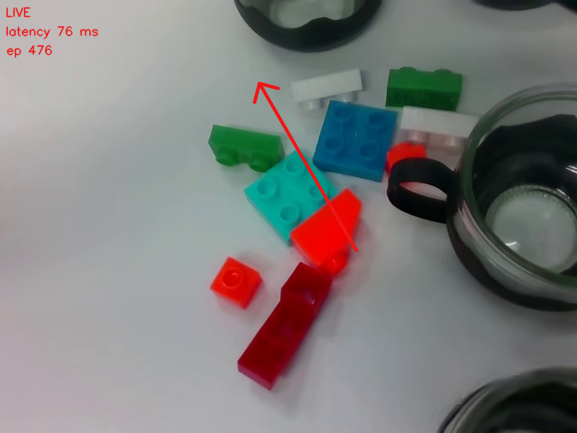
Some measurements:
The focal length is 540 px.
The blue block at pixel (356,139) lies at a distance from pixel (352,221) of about 41 mm.
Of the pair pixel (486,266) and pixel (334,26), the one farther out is pixel (334,26).
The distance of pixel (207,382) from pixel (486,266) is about 115 mm.
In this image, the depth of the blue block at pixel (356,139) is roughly 240 mm.
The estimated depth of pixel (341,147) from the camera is 237 mm.
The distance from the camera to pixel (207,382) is 216 mm.
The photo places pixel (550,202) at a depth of 229 mm.
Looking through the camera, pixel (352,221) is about 220 mm away.
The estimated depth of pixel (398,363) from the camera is 211 mm.
